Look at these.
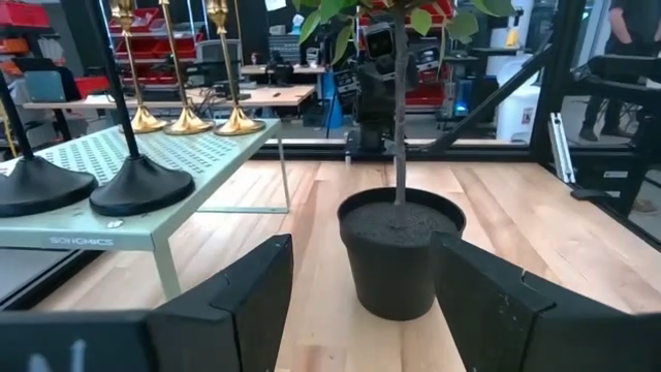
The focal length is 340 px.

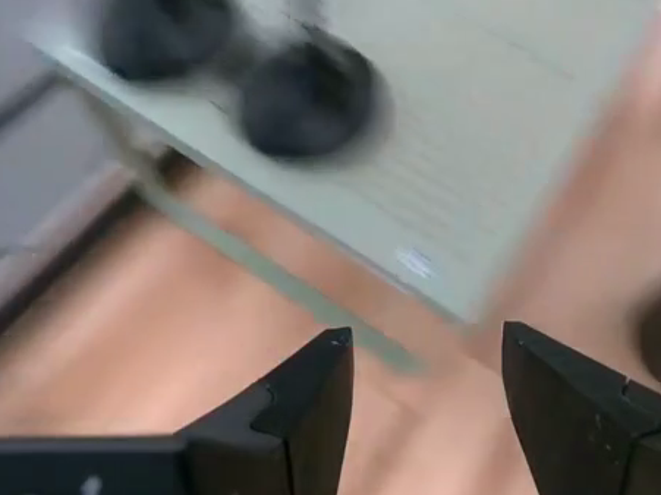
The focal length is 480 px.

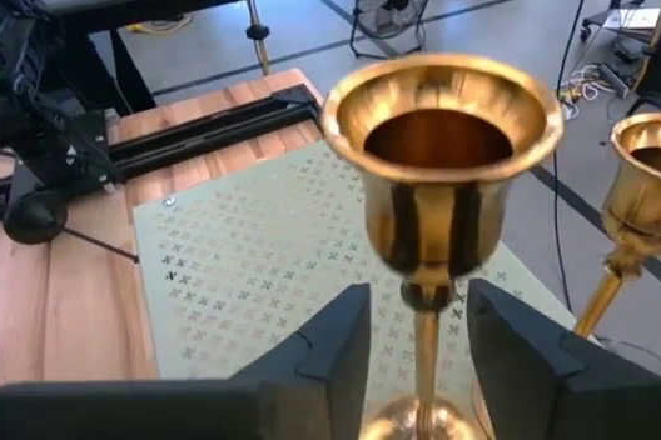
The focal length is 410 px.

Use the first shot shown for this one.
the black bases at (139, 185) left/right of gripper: left
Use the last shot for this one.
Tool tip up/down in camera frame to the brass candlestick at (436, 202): up
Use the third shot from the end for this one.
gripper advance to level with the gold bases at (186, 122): 337 millimetres
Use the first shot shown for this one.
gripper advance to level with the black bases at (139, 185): 116 millimetres
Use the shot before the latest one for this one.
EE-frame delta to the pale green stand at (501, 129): 41 millimetres right, 39 millimetres up, 126 millimetres forward
